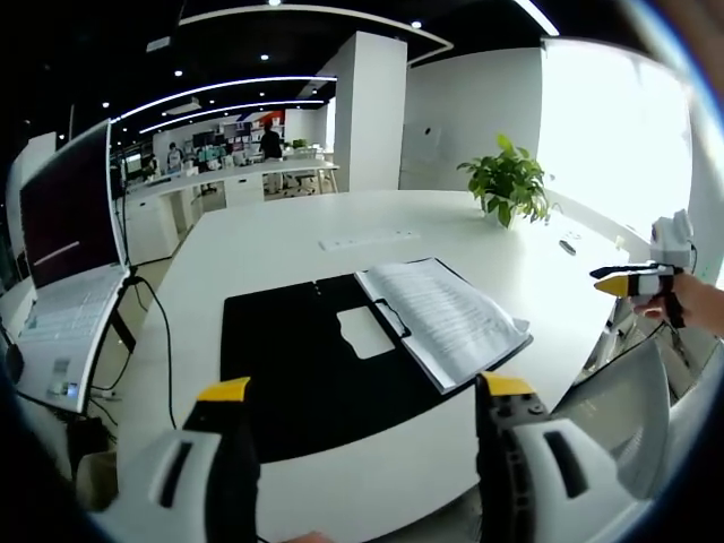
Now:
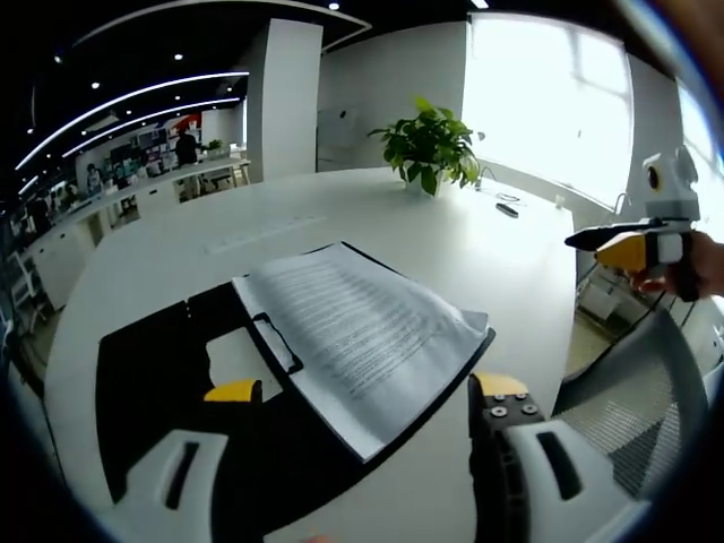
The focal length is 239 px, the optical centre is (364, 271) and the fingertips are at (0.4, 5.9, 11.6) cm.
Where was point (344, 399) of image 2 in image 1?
[436, 356]
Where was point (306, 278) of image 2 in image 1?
[412, 280]
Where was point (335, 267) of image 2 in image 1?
[432, 276]
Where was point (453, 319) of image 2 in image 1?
[506, 322]
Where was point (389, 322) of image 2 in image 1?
[466, 317]
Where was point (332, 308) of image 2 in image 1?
[431, 302]
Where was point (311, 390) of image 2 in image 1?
[416, 348]
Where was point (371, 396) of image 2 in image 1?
[452, 356]
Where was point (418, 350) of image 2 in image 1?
[482, 336]
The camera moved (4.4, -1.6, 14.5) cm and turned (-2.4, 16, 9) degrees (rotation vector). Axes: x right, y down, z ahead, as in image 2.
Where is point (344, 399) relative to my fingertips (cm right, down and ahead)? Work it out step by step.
In image 1: (436, 356)
Lens distortion: too large to triangulate
Depth by eye ~ 18.4 cm
Right of the camera ~ -1.8 cm
Down from the camera ~ 11.1 cm
From the fingertips = (right, down, depth) - fingertips = (-1.8, 11.1, 18.4) - (0.4, 5.9, 11.6) = (-2.2, 5.2, 6.8) cm
Is that point where the fingertips would close? no
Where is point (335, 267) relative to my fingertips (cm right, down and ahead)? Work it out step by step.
In image 1: (432, 276)
Lens distortion: too large to triangulate
Depth by eye ~ 36.4 cm
Right of the camera = (x - centre x) * depth / focal length = (335 - 364) * 36.4 / 239 = -4.4 cm
Down from the camera = (y - centre y) * depth / focal length = (267 - 271) * 36.4 / 239 = -0.6 cm
From the fingertips = (right, down, depth) - fingertips = (-4.4, -0.6, 36.4) - (0.4, 5.9, 11.6) = (-4.8, -6.5, 24.8) cm
Is that point where the fingertips would close? no
